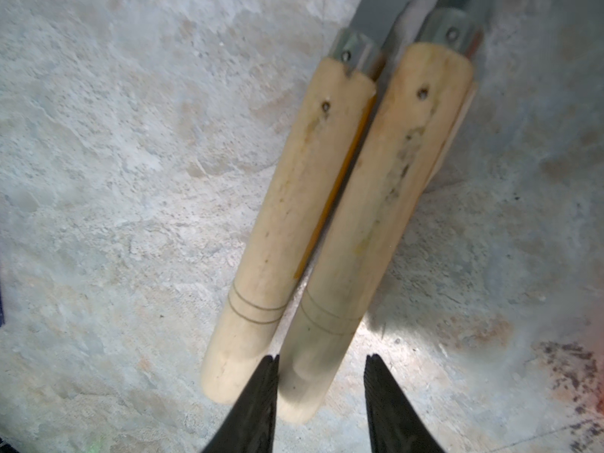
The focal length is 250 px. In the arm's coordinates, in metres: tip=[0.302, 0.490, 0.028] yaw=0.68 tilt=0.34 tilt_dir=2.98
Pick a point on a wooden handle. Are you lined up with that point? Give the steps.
Wooden handle: at (411, 128)
Going straight down, the gripper lands at: (317, 368)
Error right in the picture: about 0.026 m
Error up in the picture: about 0.079 m
Picture right, in the arm's axes = (cos(yaw), sin(yaw)) = (cos(0.68), sin(0.68)) = (0.778, 0.629)
Picture up, in the arm's axes = (-sin(yaw), cos(yaw)) = (-0.629, 0.778)
Move = error right * picture right + error up * picture up = 0.026 * (0.778, 0.629) + 0.079 * (-0.629, 0.778) = (-0.029, 0.078) m
Goal = tip + move = (0.302, 0.490) + (-0.029, 0.078) = (0.273, 0.568) m
Length of the move = sqrt((-0.029)^2 + 0.078^2) = 0.083 m
Lined up (within 0.02 m)? 0.083 >= 0.02, so no
